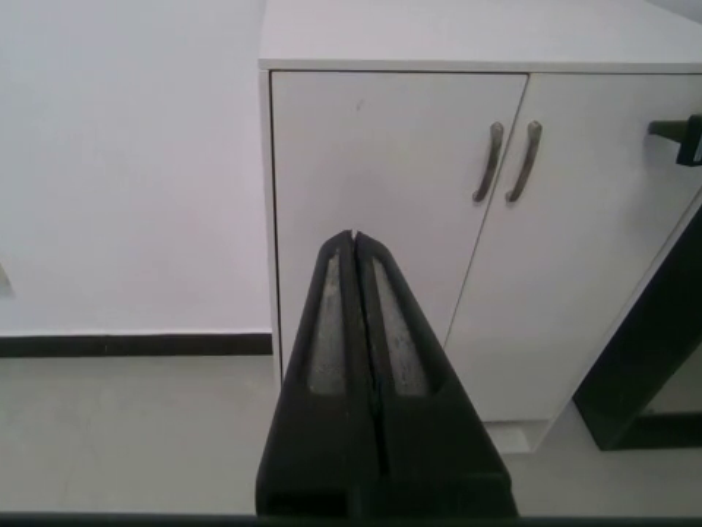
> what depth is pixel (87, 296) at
About 85.2 cm.
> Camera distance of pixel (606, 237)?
About 55.1 cm.
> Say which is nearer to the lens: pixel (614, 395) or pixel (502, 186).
Pixel (502, 186).
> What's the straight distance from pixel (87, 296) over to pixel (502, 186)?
About 74.9 cm.
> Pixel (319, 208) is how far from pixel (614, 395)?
About 66.4 cm.
